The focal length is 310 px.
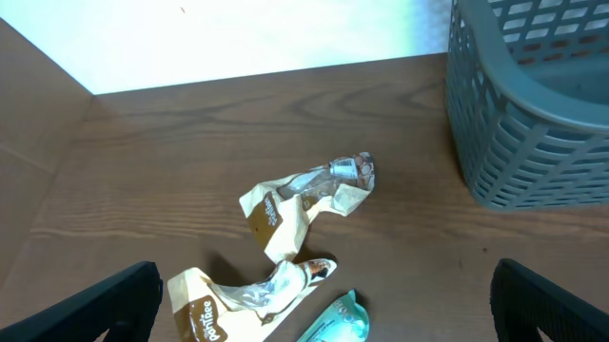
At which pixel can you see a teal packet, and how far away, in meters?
(334, 324), 0.362 meters

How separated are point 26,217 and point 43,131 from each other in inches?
6.93

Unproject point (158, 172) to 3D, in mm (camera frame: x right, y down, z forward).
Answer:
(-285, 2, 592)

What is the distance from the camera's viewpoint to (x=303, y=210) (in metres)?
0.451

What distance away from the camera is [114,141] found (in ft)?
2.156

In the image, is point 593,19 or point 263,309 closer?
point 263,309

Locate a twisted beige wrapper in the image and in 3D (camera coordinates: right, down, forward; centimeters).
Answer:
(304, 204), at (-0.3, 4.9, 46.0)

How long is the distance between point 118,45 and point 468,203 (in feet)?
2.300

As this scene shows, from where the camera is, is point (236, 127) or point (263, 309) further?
point (236, 127)

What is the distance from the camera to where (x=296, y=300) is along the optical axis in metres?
0.419

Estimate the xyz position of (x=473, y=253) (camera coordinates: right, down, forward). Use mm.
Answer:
(222, 109, 409)

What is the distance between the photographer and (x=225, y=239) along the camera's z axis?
1.626 ft

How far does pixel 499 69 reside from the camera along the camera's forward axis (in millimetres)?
205

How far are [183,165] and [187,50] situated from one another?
0.231 m

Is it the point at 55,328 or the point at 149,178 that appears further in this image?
the point at 149,178

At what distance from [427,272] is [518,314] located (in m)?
0.356

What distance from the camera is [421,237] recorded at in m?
0.432

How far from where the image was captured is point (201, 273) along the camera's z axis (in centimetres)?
42.1

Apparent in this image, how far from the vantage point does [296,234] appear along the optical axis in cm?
43.2
